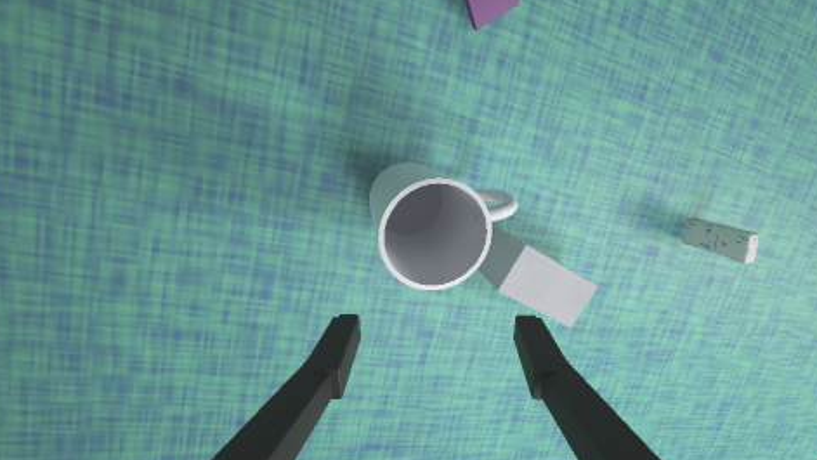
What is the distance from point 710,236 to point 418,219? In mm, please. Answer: 312
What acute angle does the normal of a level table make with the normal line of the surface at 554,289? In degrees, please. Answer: 0
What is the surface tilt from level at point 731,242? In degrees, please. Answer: 90
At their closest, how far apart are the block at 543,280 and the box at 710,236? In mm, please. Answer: 158
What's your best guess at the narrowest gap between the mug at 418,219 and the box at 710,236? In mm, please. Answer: 252
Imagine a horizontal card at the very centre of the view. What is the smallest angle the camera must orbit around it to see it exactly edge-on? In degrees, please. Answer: 72
